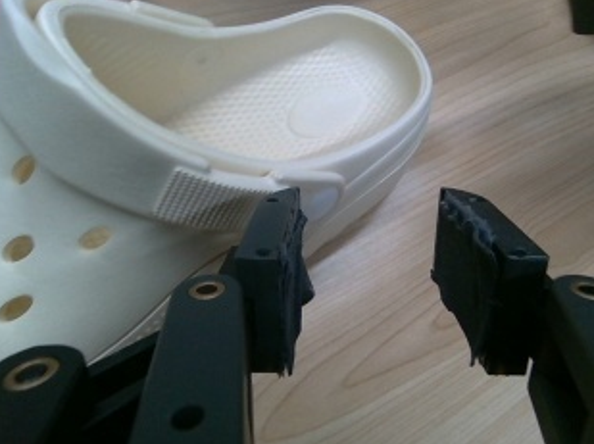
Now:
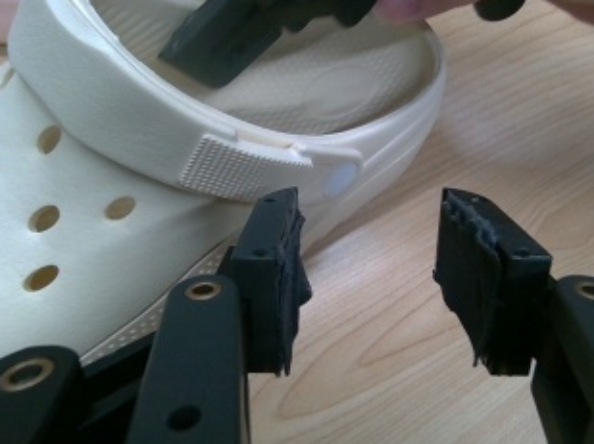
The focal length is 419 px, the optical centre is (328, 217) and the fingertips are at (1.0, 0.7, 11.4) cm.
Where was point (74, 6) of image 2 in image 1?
[45, 40]
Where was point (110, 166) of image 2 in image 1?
[84, 197]
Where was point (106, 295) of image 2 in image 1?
[81, 323]
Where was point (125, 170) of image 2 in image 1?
[99, 201]
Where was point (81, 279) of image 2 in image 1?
[56, 309]
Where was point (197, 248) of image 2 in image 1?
[173, 277]
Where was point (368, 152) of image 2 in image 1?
[350, 175]
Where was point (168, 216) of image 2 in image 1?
[143, 245]
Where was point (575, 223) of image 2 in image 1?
[565, 241]
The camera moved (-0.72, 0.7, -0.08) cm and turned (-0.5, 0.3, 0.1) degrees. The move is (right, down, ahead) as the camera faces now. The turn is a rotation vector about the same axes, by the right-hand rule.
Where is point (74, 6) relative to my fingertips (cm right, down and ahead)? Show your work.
Match in image 1: (45, 40)
Lens distortion: small
Corrected for the turn = (45, 40) rotated by (0.5, -0.3, -0.1) degrees = (40, 36)
Disparity in x = 40 - 74 = -34 px
Pixels from centre = 40 - 328 = -288 px
Depth = (focal length * move right - pixels from centre * move ahead) / disparity = (419 * (-0.72) - (-288) * (-0.08)) / (-34) = (-301.68 - 23.04) / (-34) = -324.72 / (-34) = 9.6 cm
Right of the camera = (x - centre x) * depth / focal length = (74 - 328) * 9.6 / 419 = -5.8 cm
Down from the camera = (y - centre y) * depth / focal length = (6 - 217) * 9.6 / 419 = -4.8 cm
Offset = (right, down, depth) - fingertips = (-5.8, -4.8, 9.6) - (1.0, 0.7, 11.4) = (-6.8, -5.5, -1.8) cm
Is that point where the fingertips would close? no
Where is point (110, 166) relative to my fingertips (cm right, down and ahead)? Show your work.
Match in image 1: (84, 197)
Lens distortion: small
Corrected for the turn = (84, 197) rotated by (0.5, -0.3, -0.1) degrees = (81, 194)
Disparity in x = 81 - 110 = -29 px
Pixels from centre = 81 - 328 = -247 px
Depth = (focal length * move right - pixels from centre * move ahead) / disparity = (419 * (-0.72) - (-247) * (-0.08)) / (-29) = (-301.68 - 19.76) / (-29) = -321.44 / (-29) = 11.1 cm
Right of the camera = (x - centre x) * depth / focal length = (110 - 328) * 11.1 / 419 = -5.8 cm
Down from the camera = (y - centre y) * depth / focal length = (166 - 217) * 11.1 / 419 = -1.4 cm
Offset = (right, down, depth) - fingertips = (-5.8, -1.4, 11.1) - (1.0, 0.7, 11.4) = (-6.8, -2.1, -0.3) cm
Is that point where the fingertips would close? no
